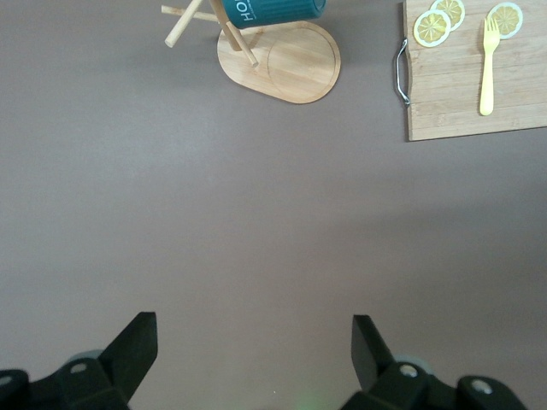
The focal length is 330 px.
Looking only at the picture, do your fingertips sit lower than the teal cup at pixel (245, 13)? yes
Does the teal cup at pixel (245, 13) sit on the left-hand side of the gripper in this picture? yes
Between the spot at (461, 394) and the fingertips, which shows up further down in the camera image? the spot at (461, 394)
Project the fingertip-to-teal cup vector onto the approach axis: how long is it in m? 0.213 metres
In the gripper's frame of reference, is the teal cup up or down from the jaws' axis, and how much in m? up by 0.255 metres
